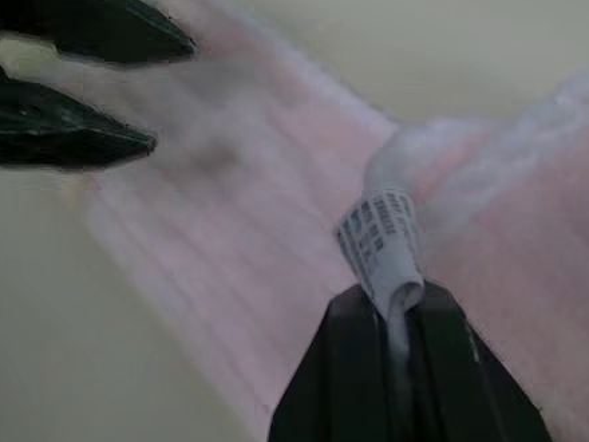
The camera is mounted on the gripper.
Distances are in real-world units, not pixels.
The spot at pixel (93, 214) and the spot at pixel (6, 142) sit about 7.9 cm from each other.
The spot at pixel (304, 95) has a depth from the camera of 22.8 cm.
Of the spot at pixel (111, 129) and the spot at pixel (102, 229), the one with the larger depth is the spot at pixel (102, 229).
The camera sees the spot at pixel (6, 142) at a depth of 13.9 cm.
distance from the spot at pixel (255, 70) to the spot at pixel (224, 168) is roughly 6.0 cm
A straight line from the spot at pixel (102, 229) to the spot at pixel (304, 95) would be 9.8 cm long.
